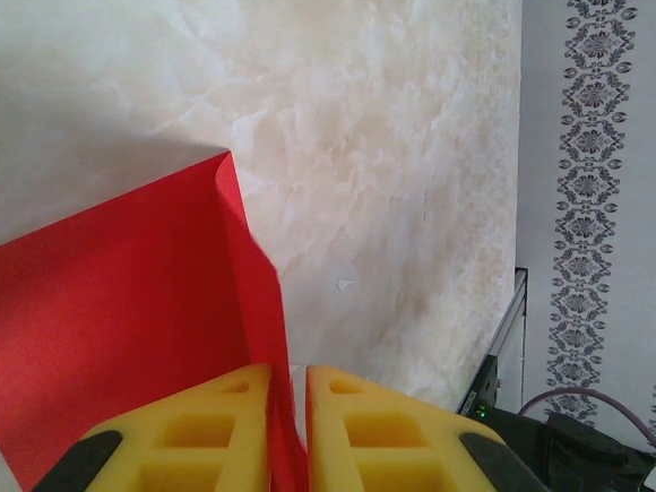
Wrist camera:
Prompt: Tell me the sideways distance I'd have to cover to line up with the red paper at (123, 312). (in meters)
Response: left: 0.046 meters

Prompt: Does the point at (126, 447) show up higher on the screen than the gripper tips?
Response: no

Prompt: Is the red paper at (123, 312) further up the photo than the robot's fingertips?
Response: yes

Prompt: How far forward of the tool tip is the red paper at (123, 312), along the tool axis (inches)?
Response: approximately 1.2 inches

